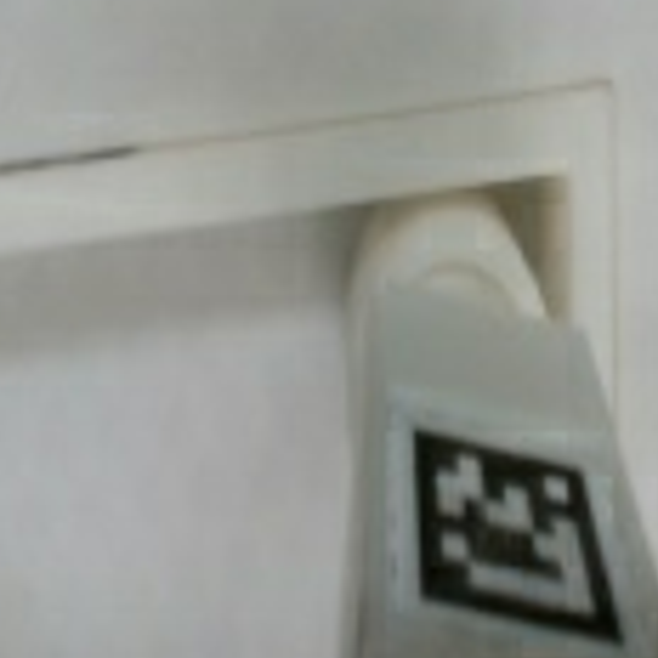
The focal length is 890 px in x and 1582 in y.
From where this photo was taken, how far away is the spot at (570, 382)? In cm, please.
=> 11.0 cm
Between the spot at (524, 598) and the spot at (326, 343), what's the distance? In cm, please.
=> 8.0 cm
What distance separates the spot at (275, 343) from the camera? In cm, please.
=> 16.0 cm
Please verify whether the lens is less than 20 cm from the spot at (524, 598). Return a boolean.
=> true
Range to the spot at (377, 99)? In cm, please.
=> 12.8 cm
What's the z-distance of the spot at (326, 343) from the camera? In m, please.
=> 0.160 m
